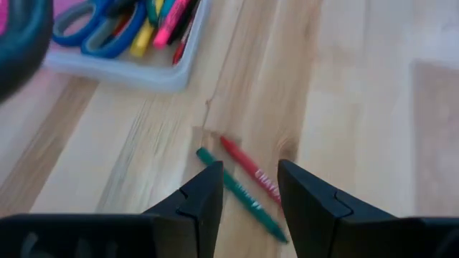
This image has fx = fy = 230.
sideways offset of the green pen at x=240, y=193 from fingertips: Left 0.3 cm.
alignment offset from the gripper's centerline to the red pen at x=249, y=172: Right 0.4 cm, down 3.1 cm.
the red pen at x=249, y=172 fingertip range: 6.3 cm.
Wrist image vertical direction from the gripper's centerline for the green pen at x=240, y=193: Down.
